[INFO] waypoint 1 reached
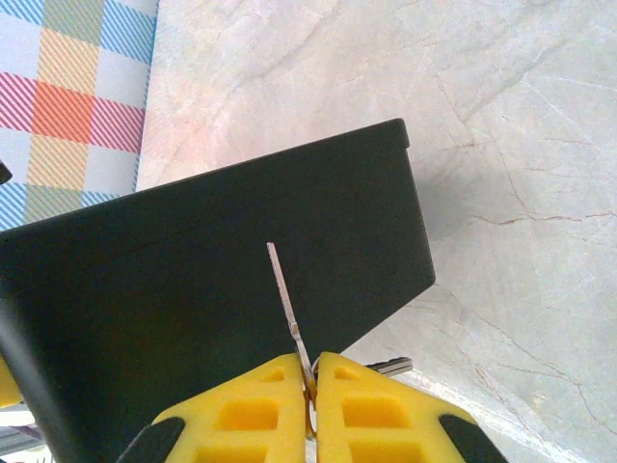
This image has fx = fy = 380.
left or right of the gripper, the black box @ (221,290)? left
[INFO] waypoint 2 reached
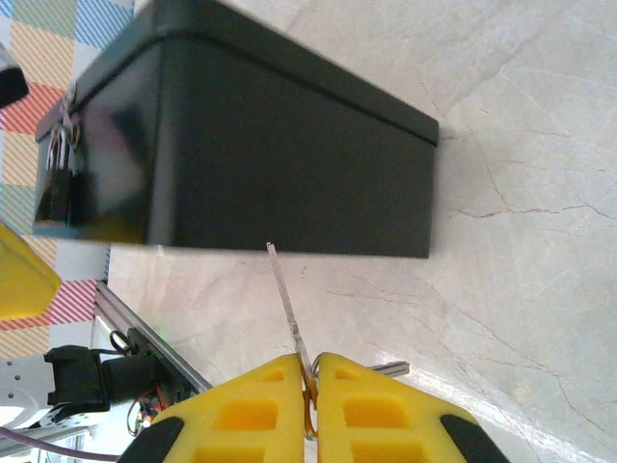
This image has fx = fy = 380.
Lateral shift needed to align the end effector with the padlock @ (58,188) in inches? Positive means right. -4.6
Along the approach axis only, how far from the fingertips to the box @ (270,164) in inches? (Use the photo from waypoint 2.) 2.6
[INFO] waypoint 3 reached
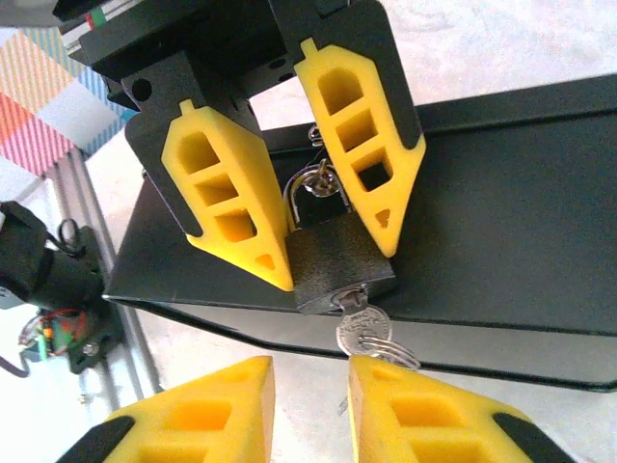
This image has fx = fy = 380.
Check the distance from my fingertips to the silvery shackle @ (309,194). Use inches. 2.9
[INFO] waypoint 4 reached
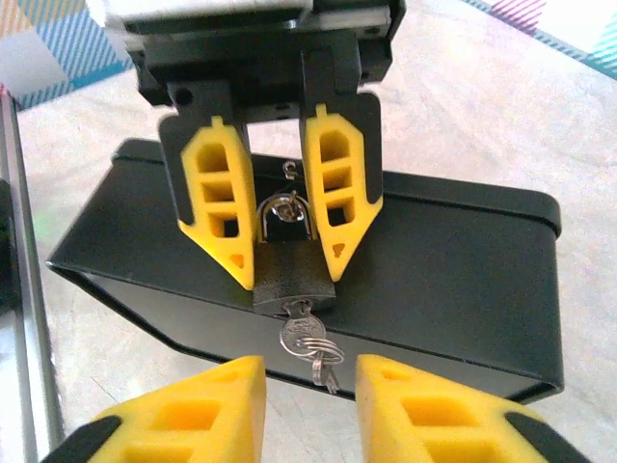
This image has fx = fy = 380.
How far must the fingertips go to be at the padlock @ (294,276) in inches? 2.2
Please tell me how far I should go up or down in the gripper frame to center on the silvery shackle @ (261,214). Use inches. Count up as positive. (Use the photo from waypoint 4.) 0.2
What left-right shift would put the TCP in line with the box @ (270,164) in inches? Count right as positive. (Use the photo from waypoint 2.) -0.6
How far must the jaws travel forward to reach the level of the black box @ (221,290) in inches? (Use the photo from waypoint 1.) 1.4
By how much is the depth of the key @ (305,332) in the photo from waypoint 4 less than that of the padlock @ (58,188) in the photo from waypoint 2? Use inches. 1.3
